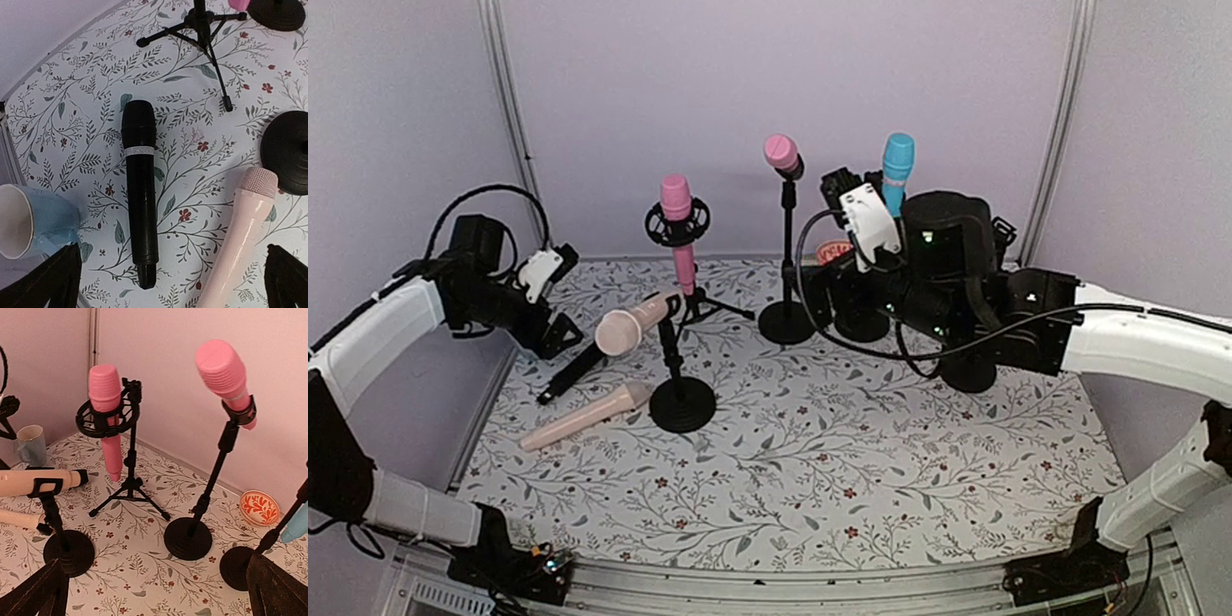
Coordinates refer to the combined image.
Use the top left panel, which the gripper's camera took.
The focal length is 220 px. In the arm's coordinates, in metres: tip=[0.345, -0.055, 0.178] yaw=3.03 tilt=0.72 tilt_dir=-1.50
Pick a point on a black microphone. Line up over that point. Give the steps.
Black microphone: at (140, 198)
Where the gripper would land: (194, 227)
Error right in the image ≈ -0.059 m
Error up in the image ≈ 0.036 m
Image right, in the arm's axes = (cos(yaw), sin(yaw)) = (cos(3.03), sin(3.03)) = (-0.994, 0.111)
Image up, in the arm's axes = (-sin(yaw), cos(yaw)) = (-0.111, -0.994)
Move = error right × image right + error up × image up = -0.059 × (-0.994, 0.111) + 0.036 × (-0.111, -0.994) = (0.055, -0.042) m
New position = tip + move = (0.345, -0.055) + (0.055, -0.042) = (0.400, -0.097) m
Length of the move = √(0.055² + (-0.042)²) = 0.069 m
Lined up before the move (within 0.02 m)? 0.069 ≥ 0.02, so no
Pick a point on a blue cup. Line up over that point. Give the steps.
Blue cup: at (26, 223)
Where the gripper would land: (194, 227)
Error right in the image ≈ -0.208 m
Error up in the image ≈ -0.007 m
Image right, in the arm's axes = (cos(yaw), sin(yaw)) = (cos(3.03), sin(3.03)) = (-0.994, 0.111)
Image up, in the arm's axes = (-sin(yaw), cos(yaw)) = (-0.111, -0.994)
Move = error right × image right + error up × image up = -0.208 × (-0.994, 0.111) + (-0.007) × (-0.111, -0.994) = (0.208, -0.016) m
New position = tip + move = (0.345, -0.055) + (0.208, -0.016) = (0.553, -0.071) m
Length of the move = √(0.208² + (-0.016)²) = 0.209 m
Lined up before the move (within 0.02 m)? 0.209 ≥ 0.02, so no
